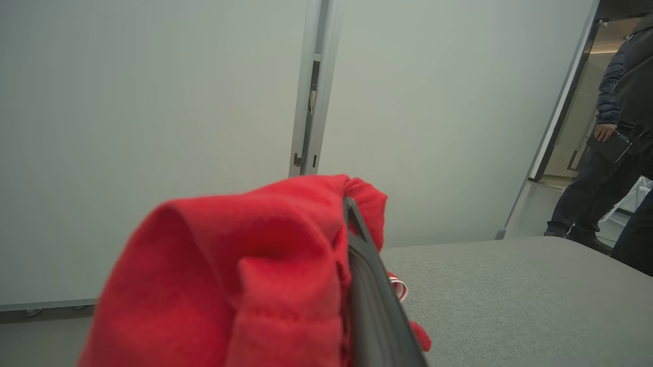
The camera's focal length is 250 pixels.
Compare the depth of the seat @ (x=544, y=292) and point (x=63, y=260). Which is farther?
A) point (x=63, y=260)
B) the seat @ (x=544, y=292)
A
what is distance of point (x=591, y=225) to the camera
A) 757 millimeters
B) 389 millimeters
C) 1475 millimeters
C
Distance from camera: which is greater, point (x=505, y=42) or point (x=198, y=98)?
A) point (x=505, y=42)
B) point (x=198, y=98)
A
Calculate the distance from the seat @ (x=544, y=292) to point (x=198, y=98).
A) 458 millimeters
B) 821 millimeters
B
